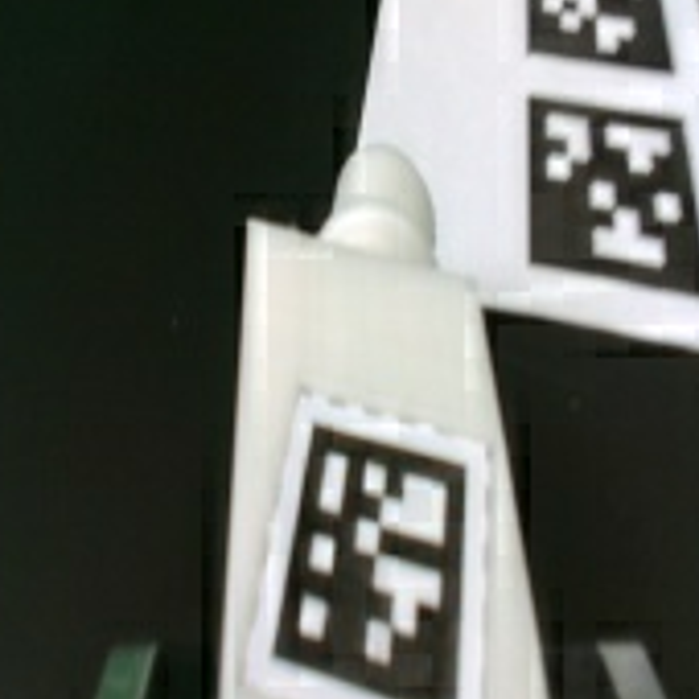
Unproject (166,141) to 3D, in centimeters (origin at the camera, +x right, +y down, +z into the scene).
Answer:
(-5.8, -3.7, 20.6)

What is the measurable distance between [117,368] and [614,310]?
0.13 m

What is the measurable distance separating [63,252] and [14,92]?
0.06m

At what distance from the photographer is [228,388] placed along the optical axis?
0.529 ft

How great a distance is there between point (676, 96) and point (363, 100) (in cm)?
10.1

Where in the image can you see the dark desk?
(39, 228)

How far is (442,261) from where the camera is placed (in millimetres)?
180

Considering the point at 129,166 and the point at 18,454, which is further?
the point at 129,166

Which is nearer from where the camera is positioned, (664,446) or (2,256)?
(664,446)

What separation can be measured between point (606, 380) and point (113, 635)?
119 millimetres

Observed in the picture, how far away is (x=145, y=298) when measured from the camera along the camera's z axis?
176mm

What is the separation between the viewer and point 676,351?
0.543ft

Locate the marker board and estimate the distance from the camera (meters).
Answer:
(483,84), 0.217 meters

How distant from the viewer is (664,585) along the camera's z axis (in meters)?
0.14

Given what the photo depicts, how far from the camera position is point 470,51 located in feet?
0.74

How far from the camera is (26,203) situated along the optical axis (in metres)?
0.19

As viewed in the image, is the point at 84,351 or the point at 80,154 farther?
the point at 80,154

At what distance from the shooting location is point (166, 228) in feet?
0.62

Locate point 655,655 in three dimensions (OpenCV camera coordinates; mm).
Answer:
(61, 34, 131)
